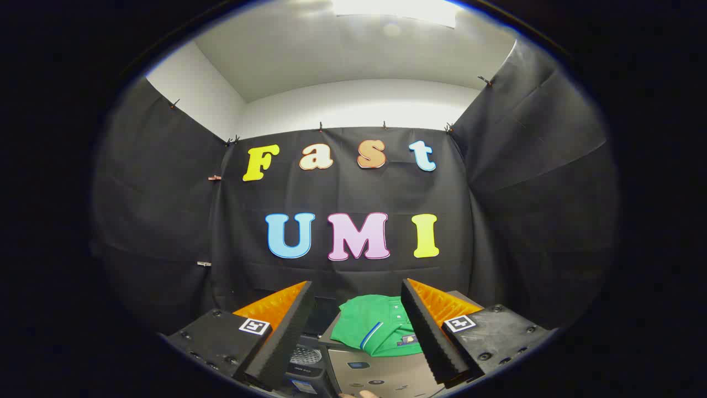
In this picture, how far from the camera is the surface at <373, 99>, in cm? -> 151.0
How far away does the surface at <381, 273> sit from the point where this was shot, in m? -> 0.973
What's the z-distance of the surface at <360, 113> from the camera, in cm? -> 143.6
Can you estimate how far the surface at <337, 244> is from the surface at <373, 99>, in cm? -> 157.9
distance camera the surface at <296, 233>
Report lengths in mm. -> 1056
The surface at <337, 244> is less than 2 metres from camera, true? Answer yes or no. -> Yes
